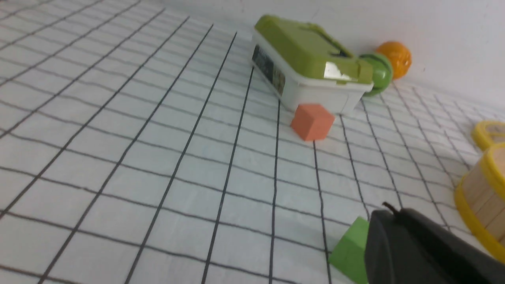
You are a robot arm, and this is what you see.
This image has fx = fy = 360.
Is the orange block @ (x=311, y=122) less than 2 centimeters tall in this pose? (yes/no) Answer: No
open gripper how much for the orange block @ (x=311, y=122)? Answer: ~4.8 centimeters
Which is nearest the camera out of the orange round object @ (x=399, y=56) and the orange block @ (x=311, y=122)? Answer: The orange block
